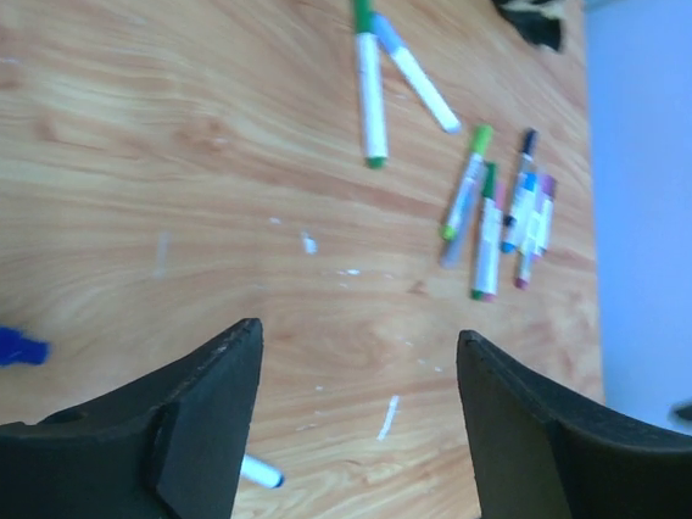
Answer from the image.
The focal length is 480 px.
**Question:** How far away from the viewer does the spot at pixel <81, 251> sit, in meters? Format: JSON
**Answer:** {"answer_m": 0.195}

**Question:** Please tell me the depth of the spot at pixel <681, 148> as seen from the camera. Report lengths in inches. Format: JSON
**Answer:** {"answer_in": 28.4}

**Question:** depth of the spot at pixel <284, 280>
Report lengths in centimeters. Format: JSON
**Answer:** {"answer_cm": 27.3}

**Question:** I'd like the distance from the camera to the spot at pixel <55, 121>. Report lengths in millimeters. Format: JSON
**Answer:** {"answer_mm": 192}

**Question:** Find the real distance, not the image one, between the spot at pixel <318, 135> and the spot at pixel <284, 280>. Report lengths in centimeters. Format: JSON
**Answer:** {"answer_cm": 9.7}

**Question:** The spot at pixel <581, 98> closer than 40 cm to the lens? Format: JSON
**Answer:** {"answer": false}

